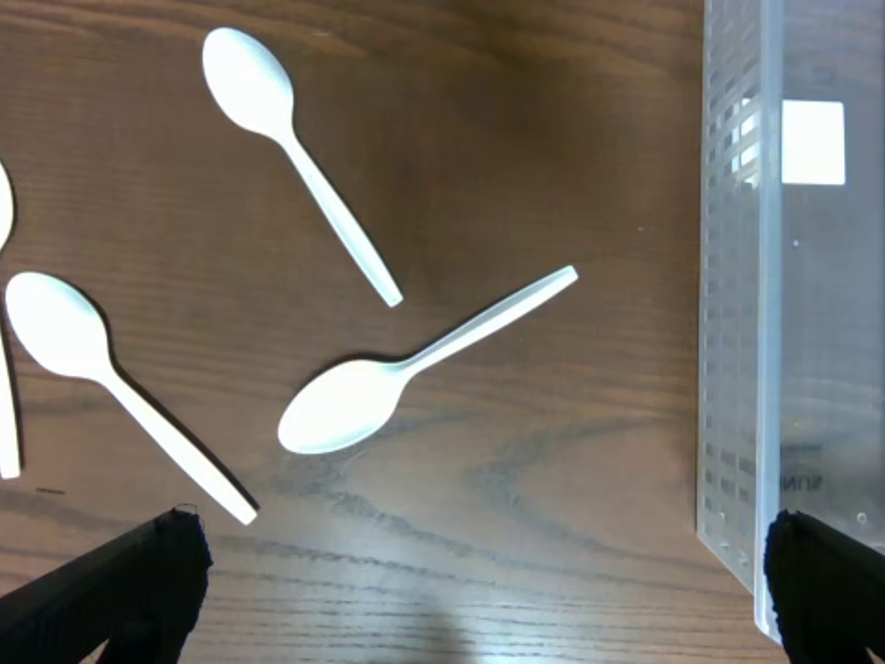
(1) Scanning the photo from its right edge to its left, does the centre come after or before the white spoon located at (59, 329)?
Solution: before
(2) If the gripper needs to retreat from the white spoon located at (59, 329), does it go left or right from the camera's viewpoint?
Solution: right
